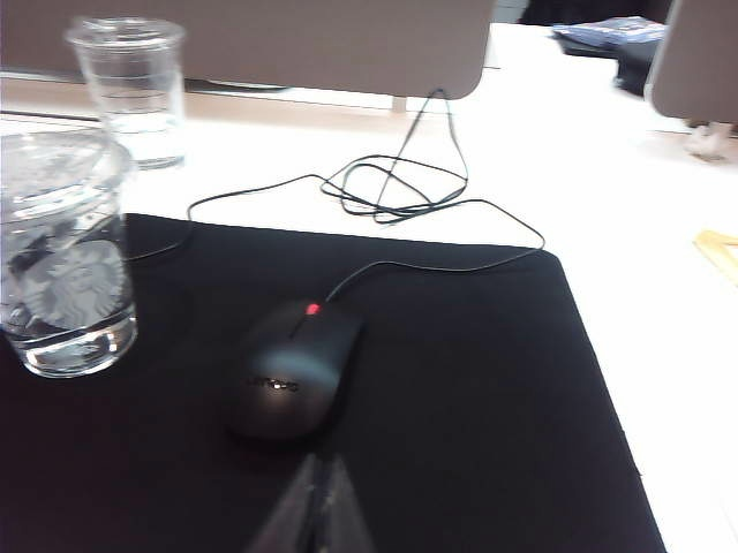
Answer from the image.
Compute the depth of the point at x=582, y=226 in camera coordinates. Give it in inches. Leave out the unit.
17.9

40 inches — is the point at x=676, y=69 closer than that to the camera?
yes

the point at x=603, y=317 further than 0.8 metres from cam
no

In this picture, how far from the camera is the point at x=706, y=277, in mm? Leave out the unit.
398

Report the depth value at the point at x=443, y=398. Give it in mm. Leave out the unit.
282

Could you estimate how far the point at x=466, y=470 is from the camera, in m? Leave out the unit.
0.247

